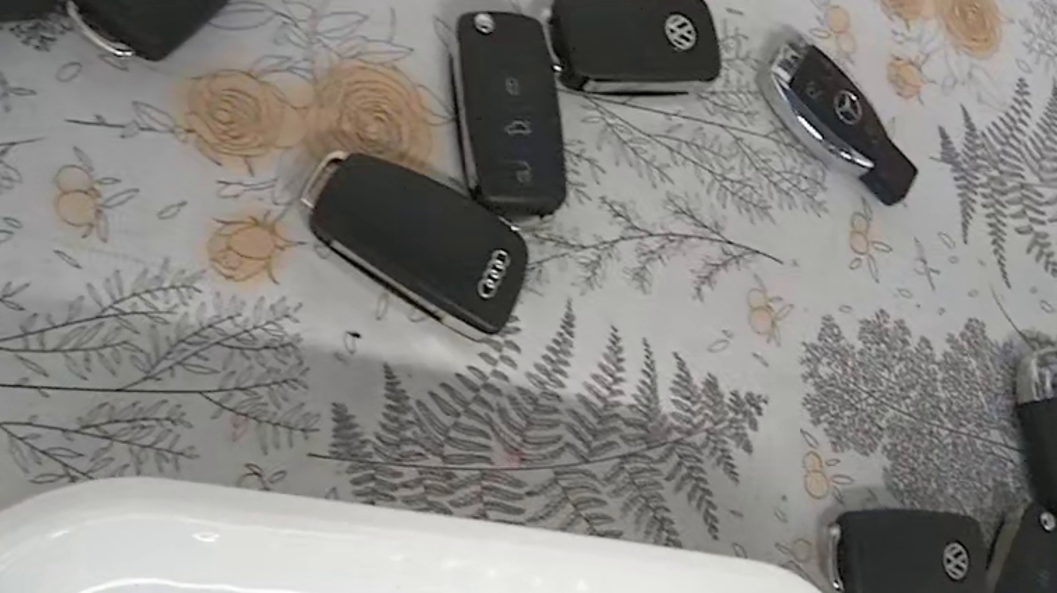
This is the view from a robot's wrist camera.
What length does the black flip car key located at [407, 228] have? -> 6.8 cm
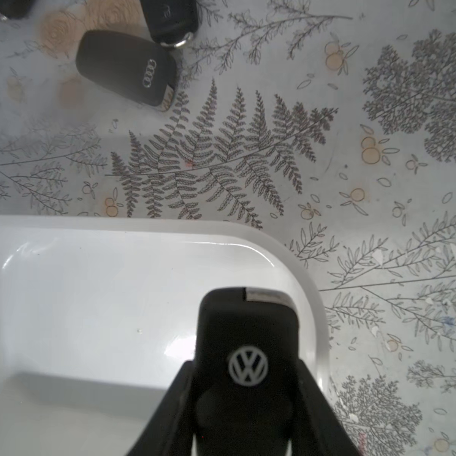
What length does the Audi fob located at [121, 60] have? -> 6.7 cm
